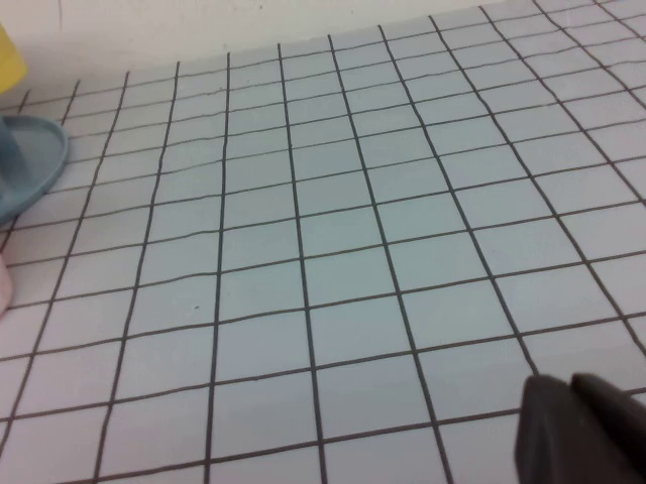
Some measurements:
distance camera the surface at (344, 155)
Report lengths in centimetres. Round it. 41 cm
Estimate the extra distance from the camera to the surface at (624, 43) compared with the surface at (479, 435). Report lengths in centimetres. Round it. 23 cm
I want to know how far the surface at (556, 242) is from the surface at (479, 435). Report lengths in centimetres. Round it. 13 cm
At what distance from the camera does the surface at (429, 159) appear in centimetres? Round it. 39 cm
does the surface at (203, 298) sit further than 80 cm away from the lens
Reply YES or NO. NO
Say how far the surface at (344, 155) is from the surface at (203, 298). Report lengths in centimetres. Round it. 15 cm
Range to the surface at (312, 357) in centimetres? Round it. 29 cm
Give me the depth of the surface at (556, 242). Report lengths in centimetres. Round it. 32 cm
